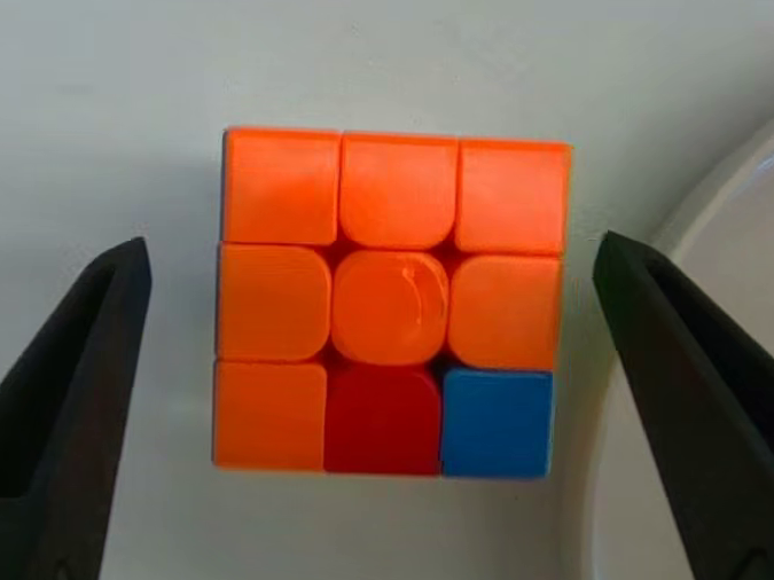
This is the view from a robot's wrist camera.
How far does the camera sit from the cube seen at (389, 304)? 12.1 centimeters.
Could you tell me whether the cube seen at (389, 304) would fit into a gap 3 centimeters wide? No.
